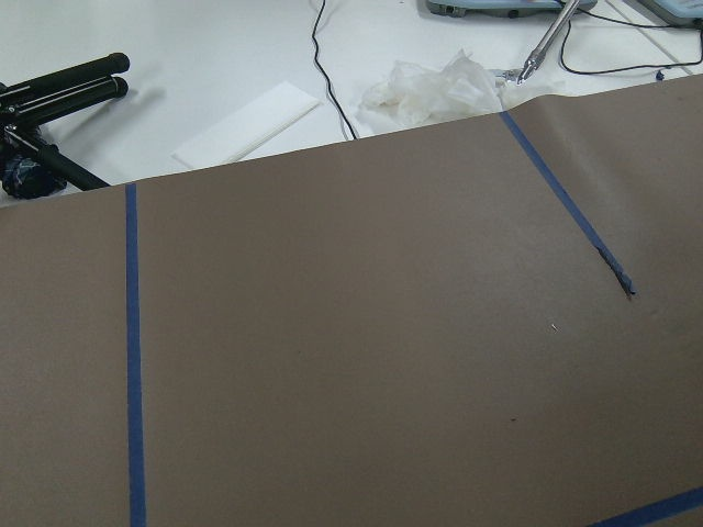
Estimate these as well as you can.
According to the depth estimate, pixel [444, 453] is 35.0 centimeters from the camera.
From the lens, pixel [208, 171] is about 51.4 centimeters away.
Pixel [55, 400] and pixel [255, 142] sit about 42.9 centimeters from each other.
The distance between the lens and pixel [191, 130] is 71.6 centimeters.
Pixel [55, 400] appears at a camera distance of 37.6 centimeters.
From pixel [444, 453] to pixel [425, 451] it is 1.3 centimeters.
